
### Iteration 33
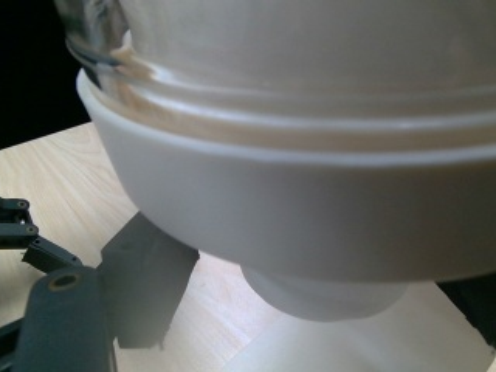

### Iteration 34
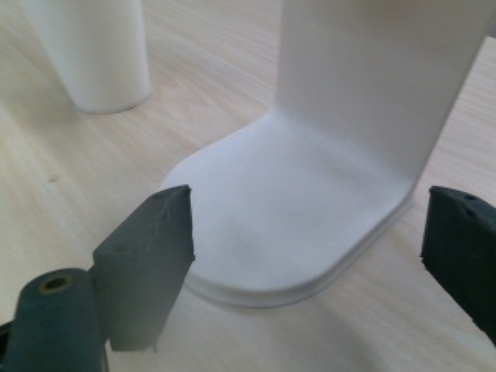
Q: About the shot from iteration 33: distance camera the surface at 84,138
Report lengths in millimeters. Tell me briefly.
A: 494 mm, roughly.
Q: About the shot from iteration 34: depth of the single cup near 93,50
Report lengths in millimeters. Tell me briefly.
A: About 218 mm.
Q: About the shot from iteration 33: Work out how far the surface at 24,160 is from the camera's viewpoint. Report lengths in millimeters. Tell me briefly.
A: Around 448 mm.
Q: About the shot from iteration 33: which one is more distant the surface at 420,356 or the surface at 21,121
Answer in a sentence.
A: The surface at 21,121 is deeper.
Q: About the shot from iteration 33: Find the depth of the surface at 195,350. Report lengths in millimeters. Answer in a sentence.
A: It's about 213 mm away.
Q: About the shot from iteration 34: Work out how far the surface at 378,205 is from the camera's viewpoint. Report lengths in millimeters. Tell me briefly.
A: About 166 mm from the camera.
